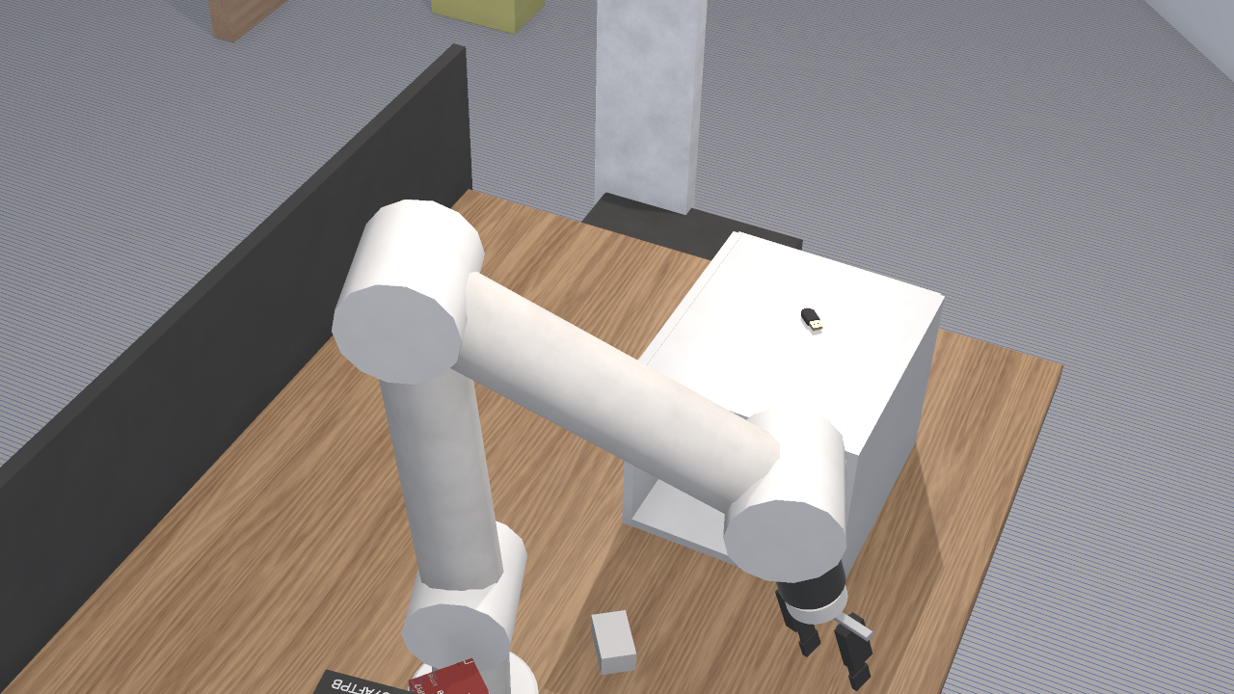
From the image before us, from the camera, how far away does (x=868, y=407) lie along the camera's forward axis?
1710 mm

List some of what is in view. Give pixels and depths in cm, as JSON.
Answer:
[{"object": "plug", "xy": [811, 319], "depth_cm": 180.5}]

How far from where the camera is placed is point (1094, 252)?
12.624 feet

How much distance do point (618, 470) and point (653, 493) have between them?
6.6cm

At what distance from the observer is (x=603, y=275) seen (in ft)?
7.384

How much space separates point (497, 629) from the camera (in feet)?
4.921

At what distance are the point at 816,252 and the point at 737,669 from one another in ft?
7.201

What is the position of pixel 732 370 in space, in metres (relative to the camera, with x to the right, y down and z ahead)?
(0.126, 0.026, 1.750)

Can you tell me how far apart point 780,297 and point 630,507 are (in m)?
0.302

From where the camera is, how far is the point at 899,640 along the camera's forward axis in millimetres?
1772

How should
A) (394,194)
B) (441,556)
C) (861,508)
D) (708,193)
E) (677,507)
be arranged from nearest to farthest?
1. (441,556)
2. (861,508)
3. (677,507)
4. (394,194)
5. (708,193)

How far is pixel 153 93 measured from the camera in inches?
168.96

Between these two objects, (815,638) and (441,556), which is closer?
(441,556)

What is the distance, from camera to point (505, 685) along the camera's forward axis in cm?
162.9

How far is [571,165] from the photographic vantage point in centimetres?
407.9

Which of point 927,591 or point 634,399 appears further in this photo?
point 927,591

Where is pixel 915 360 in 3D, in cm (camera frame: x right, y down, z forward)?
(33.7, 1.5, 180.0)

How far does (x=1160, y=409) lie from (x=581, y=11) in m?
2.101
